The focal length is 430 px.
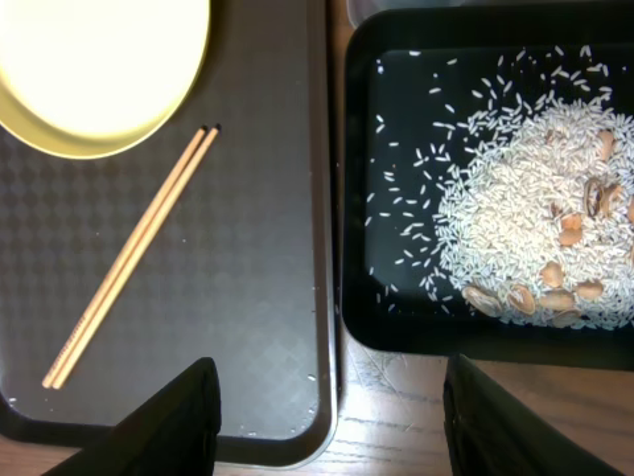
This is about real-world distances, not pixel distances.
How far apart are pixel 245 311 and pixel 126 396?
0.124 metres

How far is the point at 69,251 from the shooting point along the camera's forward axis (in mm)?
322

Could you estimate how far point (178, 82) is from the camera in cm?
28.1

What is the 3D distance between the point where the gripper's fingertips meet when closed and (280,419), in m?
0.239

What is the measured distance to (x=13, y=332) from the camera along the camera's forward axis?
0.343 meters

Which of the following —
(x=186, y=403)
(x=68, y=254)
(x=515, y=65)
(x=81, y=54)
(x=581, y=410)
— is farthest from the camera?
(x=68, y=254)

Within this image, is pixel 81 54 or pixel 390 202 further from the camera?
pixel 81 54

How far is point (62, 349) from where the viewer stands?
0.337 m

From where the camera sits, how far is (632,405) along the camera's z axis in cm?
26.5

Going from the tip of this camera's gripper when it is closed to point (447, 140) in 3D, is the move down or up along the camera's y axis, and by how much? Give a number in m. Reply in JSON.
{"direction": "up", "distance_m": 0.094}

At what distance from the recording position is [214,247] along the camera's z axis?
11.78 inches

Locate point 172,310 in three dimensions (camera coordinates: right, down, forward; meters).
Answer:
(-0.105, 0.052, 0.314)

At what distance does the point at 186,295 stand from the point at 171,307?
0.016 m

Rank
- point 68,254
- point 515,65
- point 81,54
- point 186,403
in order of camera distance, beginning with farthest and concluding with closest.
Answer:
1. point 68,254
2. point 81,54
3. point 515,65
4. point 186,403

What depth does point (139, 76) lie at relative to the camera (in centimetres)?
28.7

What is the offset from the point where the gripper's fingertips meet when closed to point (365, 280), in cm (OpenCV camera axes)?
(3.1, -0.6, 18.8)

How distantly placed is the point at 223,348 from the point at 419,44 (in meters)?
0.240

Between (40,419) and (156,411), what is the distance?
0.368 meters

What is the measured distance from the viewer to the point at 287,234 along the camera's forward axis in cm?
28.8

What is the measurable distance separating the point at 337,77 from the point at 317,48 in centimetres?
2.1

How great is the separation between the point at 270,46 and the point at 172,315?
19.8 centimetres

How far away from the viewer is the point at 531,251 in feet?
0.843

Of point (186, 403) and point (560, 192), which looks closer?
point (186, 403)

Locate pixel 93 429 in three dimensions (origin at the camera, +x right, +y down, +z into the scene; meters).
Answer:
(-0.179, 0.153, 0.344)

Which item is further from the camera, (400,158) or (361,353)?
(361,353)

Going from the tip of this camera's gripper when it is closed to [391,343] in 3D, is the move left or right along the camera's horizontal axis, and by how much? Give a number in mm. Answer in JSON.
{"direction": "right", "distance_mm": 44}

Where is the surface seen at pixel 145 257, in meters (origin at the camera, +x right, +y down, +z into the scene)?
(-0.123, 0.014, 0.311)
